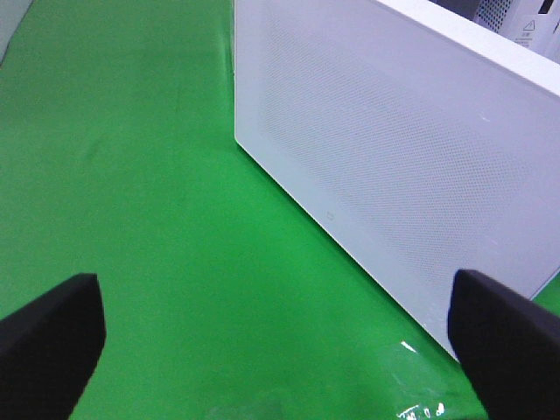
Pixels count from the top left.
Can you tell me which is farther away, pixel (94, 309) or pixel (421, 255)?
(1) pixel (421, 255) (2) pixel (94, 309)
1
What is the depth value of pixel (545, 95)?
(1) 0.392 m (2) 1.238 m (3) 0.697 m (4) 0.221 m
4
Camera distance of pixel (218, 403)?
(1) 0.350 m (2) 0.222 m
1
